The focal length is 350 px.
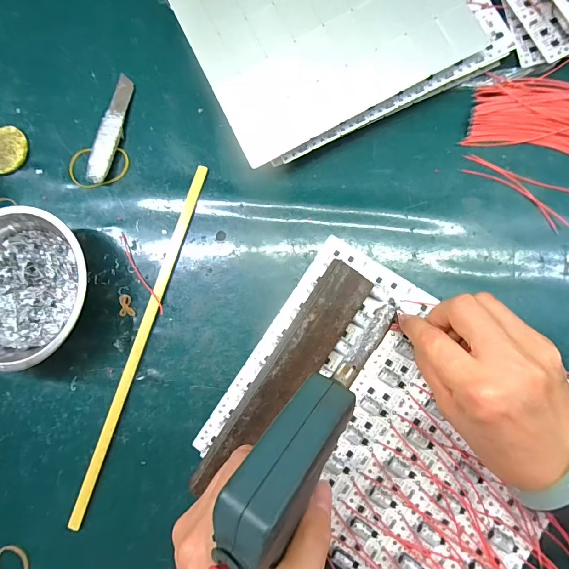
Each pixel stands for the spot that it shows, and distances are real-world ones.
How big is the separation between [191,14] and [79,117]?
0.140m

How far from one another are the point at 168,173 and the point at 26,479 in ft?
0.957

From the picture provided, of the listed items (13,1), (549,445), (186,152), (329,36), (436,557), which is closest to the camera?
(549,445)

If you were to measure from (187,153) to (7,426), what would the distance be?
0.287 meters

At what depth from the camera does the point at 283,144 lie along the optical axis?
28.3 cm

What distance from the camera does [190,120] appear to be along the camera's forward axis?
322 mm

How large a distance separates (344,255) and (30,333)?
10.86 inches

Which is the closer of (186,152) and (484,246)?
(484,246)

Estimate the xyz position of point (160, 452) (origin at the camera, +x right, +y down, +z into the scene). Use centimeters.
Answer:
(-10.2, 13.8, 29.2)

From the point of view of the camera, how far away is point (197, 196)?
312mm

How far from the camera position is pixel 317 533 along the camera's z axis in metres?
0.186

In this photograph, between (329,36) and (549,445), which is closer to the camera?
(549,445)

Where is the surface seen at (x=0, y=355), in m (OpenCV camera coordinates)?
(-0.229, 0.057, 0.286)

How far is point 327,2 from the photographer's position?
28.7 cm

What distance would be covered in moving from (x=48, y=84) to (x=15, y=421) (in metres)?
0.317

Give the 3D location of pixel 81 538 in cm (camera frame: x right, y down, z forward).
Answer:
(-16.5, 20.7, 28.9)

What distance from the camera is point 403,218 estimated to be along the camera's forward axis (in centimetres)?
28.8

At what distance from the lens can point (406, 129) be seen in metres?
0.296

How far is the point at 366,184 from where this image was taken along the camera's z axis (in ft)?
0.966

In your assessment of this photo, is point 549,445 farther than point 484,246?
No

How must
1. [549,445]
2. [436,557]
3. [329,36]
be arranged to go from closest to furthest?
1. [549,445]
2. [436,557]
3. [329,36]

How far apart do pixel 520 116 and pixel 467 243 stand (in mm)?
109

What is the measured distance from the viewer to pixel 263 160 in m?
0.281
